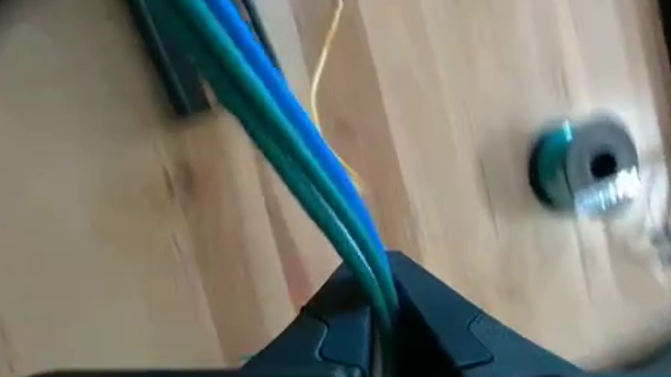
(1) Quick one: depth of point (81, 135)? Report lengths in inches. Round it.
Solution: Approx. 9 in
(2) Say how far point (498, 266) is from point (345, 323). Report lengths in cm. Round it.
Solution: Approx. 28 cm
